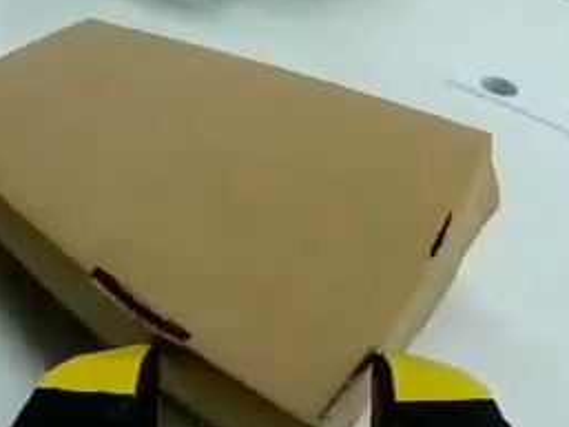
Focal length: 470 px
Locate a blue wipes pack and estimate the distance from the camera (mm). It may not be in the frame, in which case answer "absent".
absent
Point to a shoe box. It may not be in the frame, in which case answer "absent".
[218, 209]
